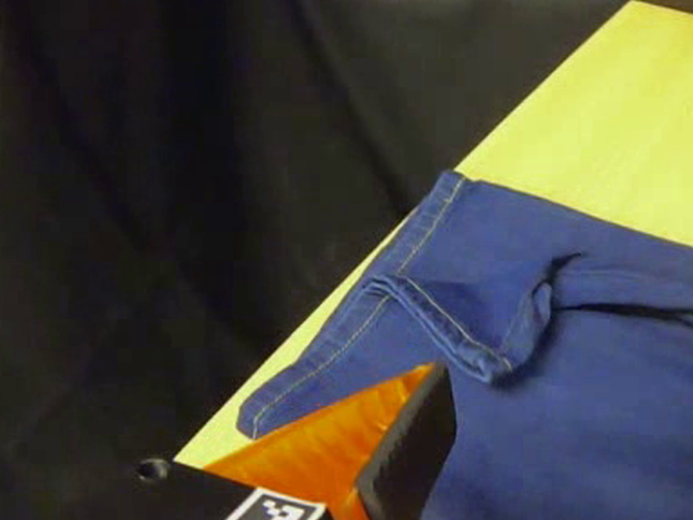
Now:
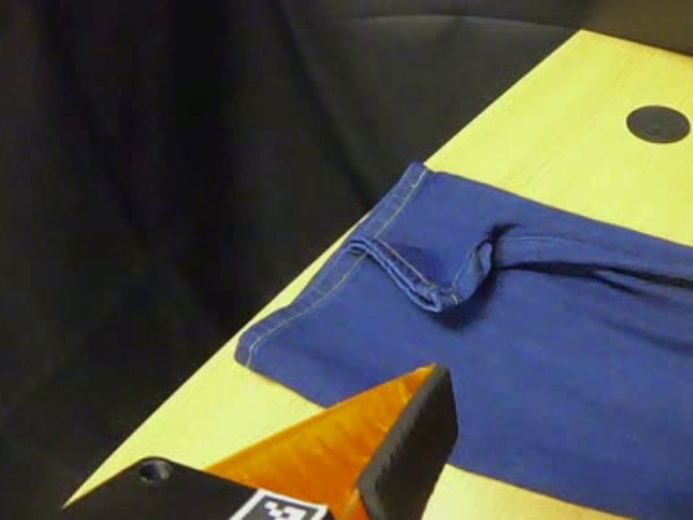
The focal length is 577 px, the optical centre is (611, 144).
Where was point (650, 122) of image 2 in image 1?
out of view
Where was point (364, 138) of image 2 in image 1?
[390, 125]
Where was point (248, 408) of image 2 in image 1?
hidden
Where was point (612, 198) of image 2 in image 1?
[684, 208]
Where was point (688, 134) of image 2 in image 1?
out of view
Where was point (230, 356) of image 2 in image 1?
[233, 423]
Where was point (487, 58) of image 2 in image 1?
[526, 36]
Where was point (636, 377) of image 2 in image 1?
out of view
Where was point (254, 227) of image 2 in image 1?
[270, 227]
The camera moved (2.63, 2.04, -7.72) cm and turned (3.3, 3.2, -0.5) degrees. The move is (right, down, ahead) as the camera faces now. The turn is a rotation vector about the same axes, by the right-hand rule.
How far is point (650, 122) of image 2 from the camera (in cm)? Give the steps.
In image 1: out of view, so can't triangulate
Depth by eye ~ 50.8 cm
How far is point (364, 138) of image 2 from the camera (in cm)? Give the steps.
In image 1: (390, 125)
Lens distortion: too large to triangulate
Depth by eye ~ 72.4 cm
